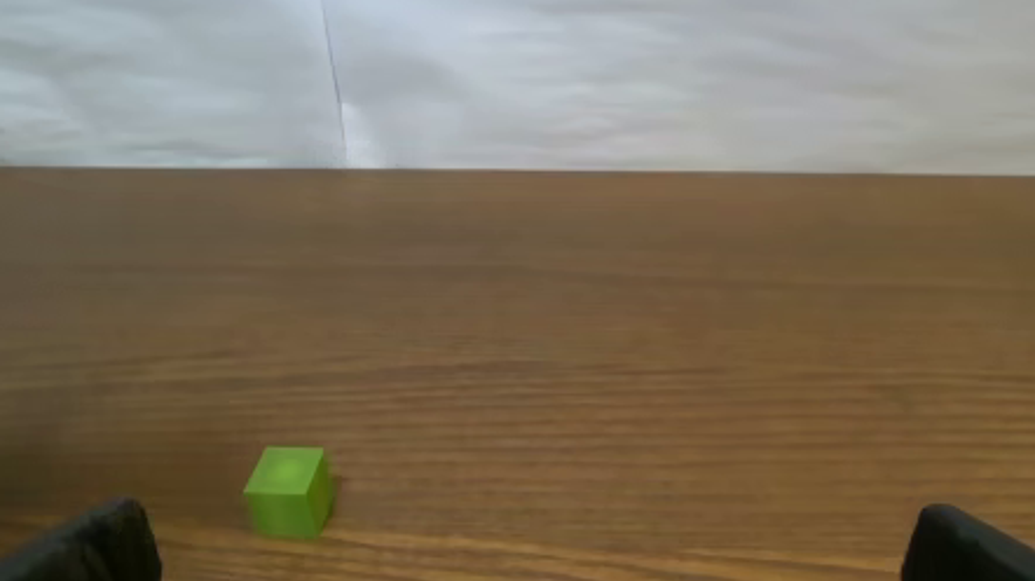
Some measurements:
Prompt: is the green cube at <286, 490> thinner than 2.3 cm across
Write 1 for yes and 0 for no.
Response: 0

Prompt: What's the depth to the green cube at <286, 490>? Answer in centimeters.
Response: approx. 31.0 cm

